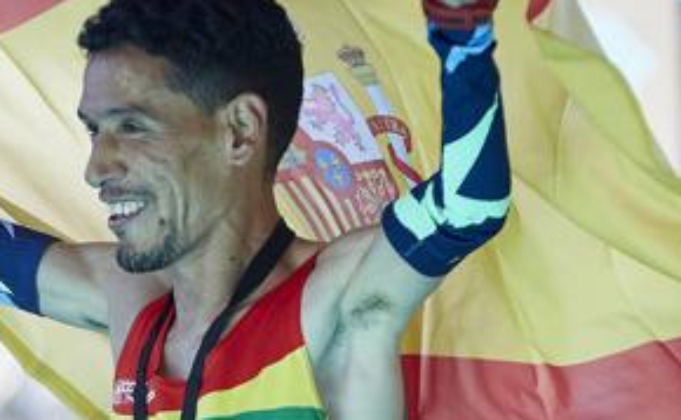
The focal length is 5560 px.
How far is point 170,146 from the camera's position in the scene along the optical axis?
5986 mm

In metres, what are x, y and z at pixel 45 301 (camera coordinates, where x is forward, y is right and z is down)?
(6.57, -0.35, 0.11)

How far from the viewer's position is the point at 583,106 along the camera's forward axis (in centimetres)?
596

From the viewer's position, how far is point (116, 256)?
6480 mm

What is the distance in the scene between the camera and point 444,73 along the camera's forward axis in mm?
5352

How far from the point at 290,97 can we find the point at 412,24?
10.5 inches

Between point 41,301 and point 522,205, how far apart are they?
632 millimetres

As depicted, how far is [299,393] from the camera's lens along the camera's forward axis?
18.9ft

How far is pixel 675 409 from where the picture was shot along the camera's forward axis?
649 cm

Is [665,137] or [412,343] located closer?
[412,343]

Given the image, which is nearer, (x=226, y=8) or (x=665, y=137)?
(x=226, y=8)

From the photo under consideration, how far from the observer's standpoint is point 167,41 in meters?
6.05

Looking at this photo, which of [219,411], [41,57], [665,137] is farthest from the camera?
[665,137]

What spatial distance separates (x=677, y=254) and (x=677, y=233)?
0.05m

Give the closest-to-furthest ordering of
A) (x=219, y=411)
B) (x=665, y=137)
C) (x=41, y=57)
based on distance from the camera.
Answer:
1. (x=219, y=411)
2. (x=41, y=57)
3. (x=665, y=137)

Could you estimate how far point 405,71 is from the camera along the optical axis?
6.49 metres

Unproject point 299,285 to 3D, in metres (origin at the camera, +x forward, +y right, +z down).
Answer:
(5.89, -0.04, 0.08)

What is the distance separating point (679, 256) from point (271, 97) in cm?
48

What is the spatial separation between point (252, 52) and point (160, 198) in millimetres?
229

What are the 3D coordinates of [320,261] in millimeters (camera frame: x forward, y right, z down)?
(5911, -21, 55)

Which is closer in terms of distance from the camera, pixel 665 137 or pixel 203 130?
pixel 203 130

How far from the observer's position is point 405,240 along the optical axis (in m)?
5.57

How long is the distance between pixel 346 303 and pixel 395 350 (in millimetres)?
71
